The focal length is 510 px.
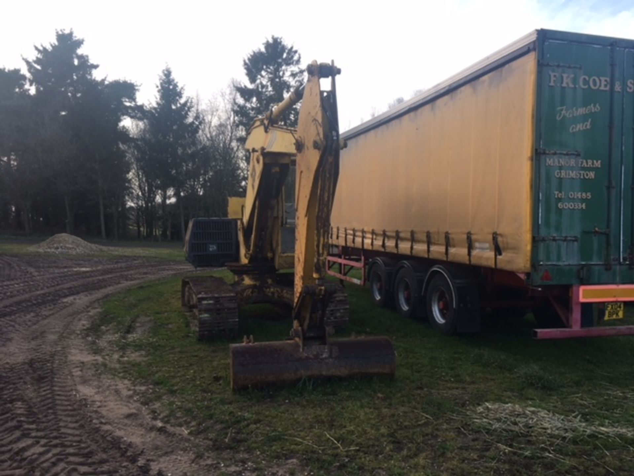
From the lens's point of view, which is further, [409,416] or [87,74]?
[87,74]

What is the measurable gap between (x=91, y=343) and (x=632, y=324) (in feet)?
30.8

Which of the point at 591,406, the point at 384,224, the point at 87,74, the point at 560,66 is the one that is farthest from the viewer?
the point at 87,74

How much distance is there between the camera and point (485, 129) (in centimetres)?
710

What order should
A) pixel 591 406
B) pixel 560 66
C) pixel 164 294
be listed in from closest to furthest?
pixel 591 406
pixel 560 66
pixel 164 294

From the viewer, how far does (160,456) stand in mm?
4020

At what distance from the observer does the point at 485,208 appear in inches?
275

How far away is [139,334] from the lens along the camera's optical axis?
830 cm

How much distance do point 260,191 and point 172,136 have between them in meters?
31.1

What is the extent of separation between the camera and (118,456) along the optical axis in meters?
3.98

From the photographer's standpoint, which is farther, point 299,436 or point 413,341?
point 413,341

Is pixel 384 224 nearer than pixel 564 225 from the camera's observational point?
No

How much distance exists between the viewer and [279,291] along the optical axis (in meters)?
8.59

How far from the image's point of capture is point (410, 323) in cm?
920

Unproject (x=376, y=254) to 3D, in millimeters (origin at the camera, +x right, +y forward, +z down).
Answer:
(1375, 11711, 375)

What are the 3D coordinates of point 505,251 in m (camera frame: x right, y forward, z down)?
(2.41, 6.52, 0.17)

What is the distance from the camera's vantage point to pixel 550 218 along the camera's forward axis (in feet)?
20.2

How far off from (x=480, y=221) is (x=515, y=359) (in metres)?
1.94

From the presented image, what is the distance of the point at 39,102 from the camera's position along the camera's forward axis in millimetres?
34250

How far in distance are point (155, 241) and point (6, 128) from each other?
12087 mm

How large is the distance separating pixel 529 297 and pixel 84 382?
619cm

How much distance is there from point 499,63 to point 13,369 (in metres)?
7.27

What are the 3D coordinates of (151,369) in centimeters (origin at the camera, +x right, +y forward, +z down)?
(-206, 633, 162)
